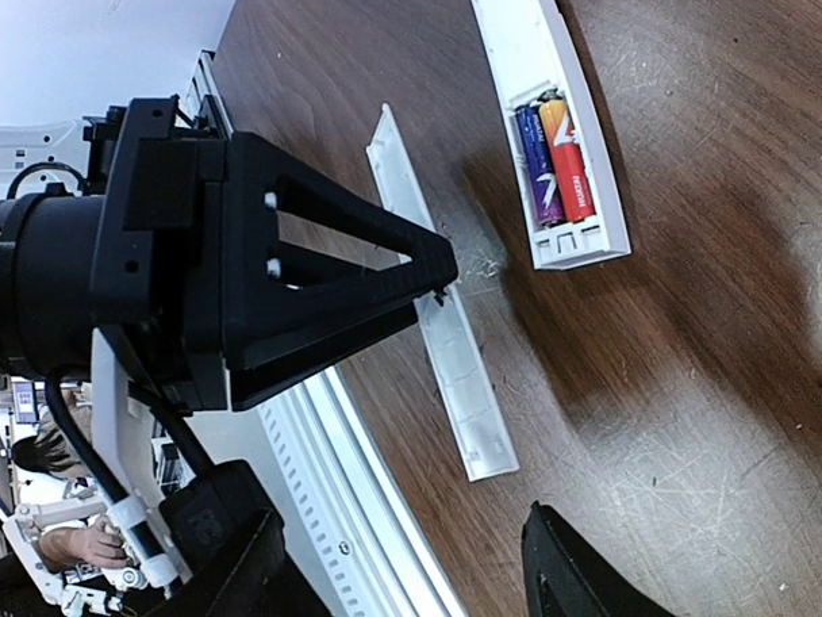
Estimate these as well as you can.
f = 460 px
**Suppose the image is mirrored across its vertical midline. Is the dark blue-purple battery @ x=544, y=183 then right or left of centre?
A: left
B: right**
A: left

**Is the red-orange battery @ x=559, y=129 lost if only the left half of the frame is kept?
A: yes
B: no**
A: yes

